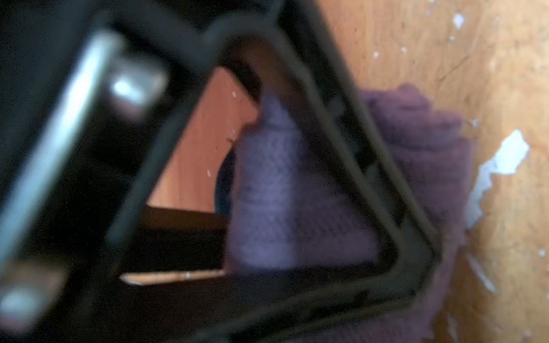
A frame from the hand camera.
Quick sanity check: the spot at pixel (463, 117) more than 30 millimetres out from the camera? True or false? true
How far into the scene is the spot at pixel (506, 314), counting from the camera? 73 millimetres
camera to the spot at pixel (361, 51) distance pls 100 millimetres
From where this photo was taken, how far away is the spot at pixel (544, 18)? 60 millimetres
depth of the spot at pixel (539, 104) 62 millimetres
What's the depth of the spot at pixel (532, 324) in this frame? 68 millimetres
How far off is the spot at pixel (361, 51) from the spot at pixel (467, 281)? 74 millimetres
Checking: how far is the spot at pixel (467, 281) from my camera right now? 80 millimetres
